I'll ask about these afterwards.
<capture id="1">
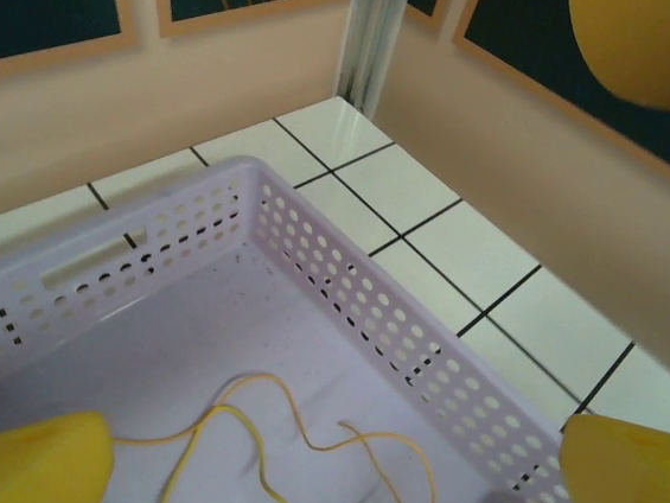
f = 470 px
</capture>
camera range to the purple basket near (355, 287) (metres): 0.317
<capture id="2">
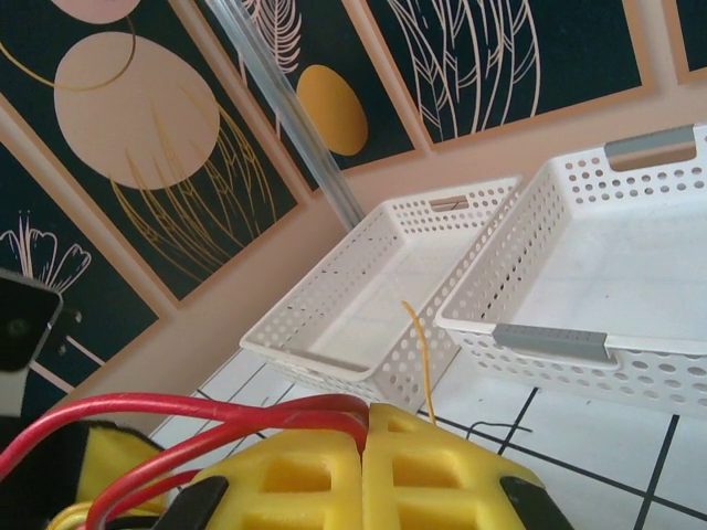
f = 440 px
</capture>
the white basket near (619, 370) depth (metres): 0.290
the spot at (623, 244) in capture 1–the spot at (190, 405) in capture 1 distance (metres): 0.403
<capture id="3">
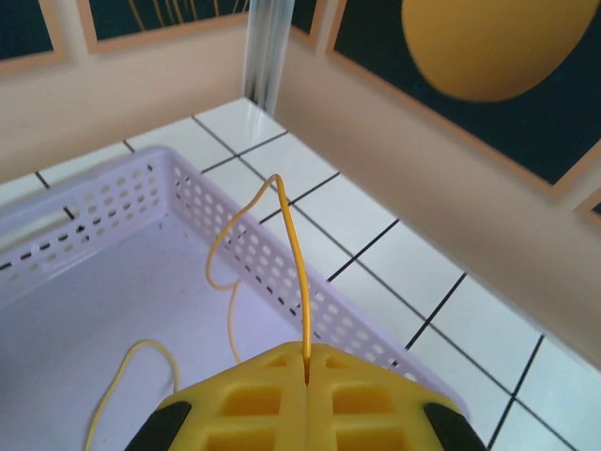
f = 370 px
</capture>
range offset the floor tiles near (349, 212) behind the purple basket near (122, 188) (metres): 0.125
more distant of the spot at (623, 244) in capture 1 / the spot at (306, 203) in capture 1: spot at (623, 244) in capture 1
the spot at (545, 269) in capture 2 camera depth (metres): 0.487
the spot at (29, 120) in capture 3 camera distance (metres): 0.375
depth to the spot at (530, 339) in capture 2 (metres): 0.308
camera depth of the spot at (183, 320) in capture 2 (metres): 0.759
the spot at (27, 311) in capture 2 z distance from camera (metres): 0.198
